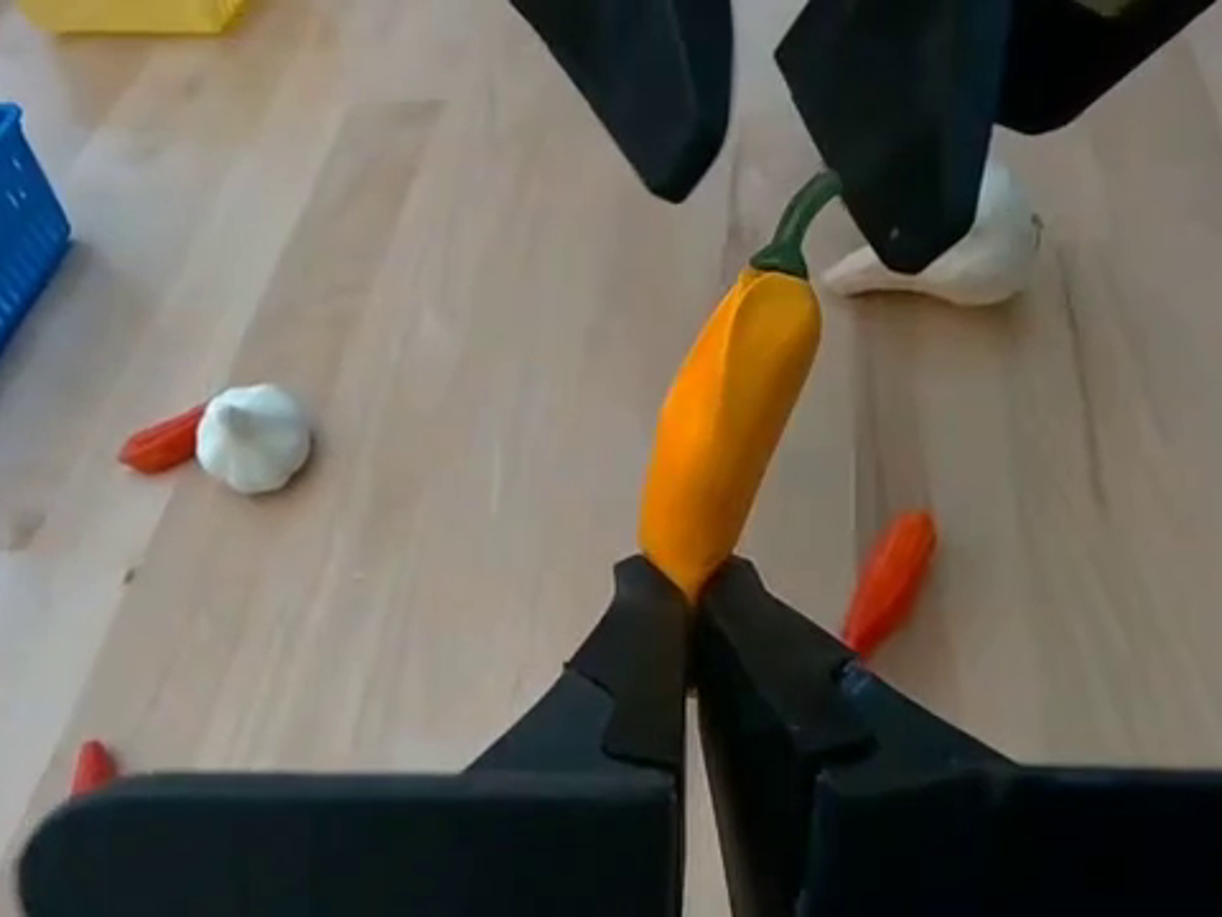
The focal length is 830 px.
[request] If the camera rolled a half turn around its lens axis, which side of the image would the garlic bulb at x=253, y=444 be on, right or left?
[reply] right
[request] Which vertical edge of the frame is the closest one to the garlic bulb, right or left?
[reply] left
